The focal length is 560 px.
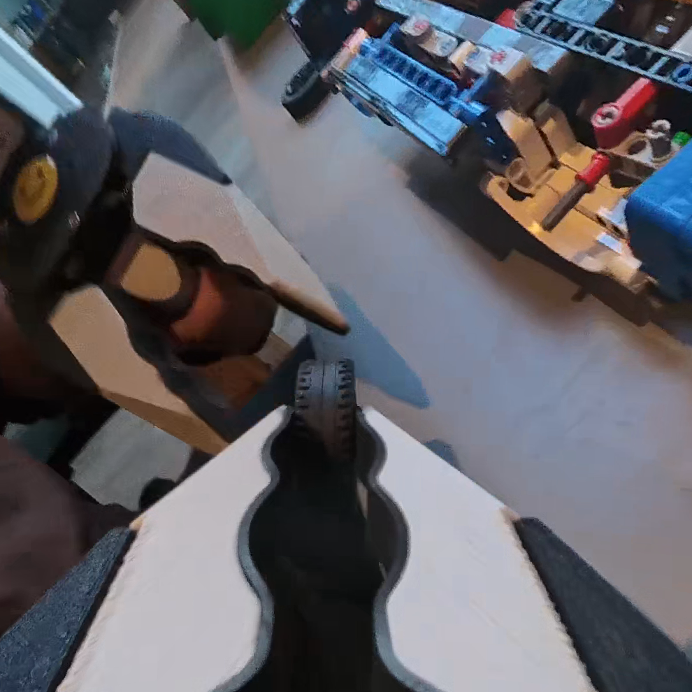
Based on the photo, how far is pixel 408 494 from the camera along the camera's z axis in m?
0.100

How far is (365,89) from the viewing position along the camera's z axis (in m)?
0.244

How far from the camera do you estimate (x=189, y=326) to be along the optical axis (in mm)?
251

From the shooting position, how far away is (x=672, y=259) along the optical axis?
5.70 inches

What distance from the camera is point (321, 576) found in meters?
0.203

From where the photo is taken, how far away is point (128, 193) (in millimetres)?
219

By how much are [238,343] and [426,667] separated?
215 millimetres

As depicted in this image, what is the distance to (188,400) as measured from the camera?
178 mm

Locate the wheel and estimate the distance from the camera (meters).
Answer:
[323,407], 0.137 meters

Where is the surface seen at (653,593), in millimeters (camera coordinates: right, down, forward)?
(79, 64, 136)

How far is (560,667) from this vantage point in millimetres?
65

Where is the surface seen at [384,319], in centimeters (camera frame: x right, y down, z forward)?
(1.7, -0.8, 27.0)
